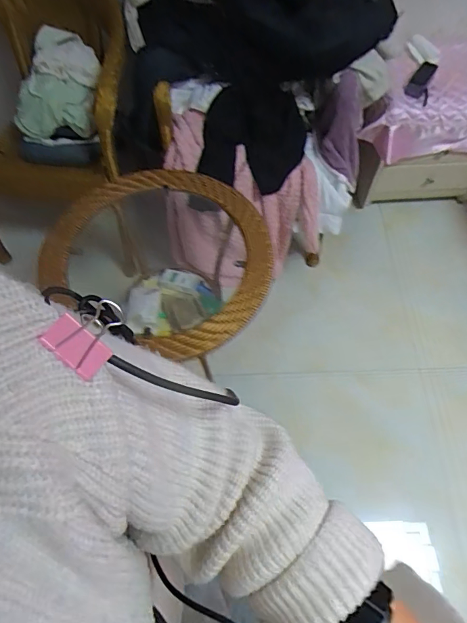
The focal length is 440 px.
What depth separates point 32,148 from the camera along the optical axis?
1515mm

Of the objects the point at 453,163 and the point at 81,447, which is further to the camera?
the point at 453,163

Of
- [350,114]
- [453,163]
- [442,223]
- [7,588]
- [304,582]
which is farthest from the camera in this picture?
[442,223]

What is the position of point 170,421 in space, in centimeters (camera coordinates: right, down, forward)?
(-4.2, 7.3, 29.5)

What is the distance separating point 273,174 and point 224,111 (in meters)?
0.282

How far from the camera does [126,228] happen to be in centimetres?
129.3

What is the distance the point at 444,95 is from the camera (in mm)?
1532

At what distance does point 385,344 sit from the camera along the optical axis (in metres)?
1.713

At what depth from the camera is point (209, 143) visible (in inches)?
58.86

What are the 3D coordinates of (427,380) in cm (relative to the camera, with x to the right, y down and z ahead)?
(69.2, 24.5, 157.9)

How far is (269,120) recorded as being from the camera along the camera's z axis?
4.915 ft

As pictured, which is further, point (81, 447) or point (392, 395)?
point (392, 395)

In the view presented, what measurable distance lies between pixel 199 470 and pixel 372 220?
6.152 feet

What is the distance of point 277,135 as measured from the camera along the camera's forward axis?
1.532 metres

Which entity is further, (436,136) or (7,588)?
(436,136)

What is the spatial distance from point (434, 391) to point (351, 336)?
353 mm

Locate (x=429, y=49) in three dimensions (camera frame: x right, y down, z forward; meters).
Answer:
(0.674, -0.900, 1.523)

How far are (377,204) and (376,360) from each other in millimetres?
742

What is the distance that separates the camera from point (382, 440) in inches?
63.85

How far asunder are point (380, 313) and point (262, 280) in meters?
0.921

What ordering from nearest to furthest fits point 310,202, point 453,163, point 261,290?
point 261,290 → point 310,202 → point 453,163

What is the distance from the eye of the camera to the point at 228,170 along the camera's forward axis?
5.087 ft

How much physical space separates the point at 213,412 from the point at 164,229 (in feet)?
4.062
